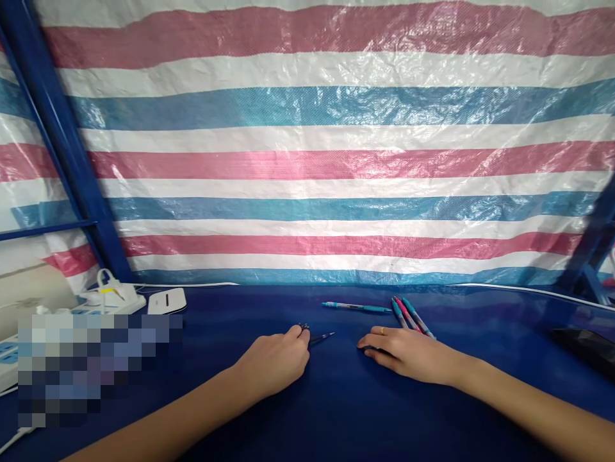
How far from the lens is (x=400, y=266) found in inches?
20.29

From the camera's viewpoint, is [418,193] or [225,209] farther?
[225,209]

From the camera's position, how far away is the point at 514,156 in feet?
1.284

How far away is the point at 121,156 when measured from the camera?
50.9cm

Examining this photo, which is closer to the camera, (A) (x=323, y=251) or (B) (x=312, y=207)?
(B) (x=312, y=207)

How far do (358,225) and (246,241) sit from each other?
0.309 meters

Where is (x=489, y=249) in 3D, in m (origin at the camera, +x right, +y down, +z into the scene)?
(0.446, 0.059, 0.461)

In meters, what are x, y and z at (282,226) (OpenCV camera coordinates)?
(-0.062, -0.017, 0.543)

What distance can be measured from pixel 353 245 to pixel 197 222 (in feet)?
1.374

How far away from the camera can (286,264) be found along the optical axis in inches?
22.97

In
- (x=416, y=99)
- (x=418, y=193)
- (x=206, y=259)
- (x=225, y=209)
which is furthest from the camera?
(x=206, y=259)

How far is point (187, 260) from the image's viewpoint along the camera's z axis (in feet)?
2.005

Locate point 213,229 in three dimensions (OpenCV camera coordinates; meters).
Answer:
(-0.247, -0.005, 0.575)

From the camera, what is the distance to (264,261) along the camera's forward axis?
58.9 centimetres

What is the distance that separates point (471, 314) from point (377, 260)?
34.2 centimetres

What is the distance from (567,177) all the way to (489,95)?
1.020ft

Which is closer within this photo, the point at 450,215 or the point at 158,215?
the point at 450,215

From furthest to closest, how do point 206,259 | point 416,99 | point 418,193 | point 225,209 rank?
point 206,259
point 225,209
point 418,193
point 416,99

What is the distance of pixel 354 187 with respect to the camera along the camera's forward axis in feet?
1.492

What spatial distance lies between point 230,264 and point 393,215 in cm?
47.6

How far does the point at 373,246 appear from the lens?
0.535 m

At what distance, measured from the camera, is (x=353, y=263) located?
1.851 feet

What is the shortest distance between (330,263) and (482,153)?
0.494 metres
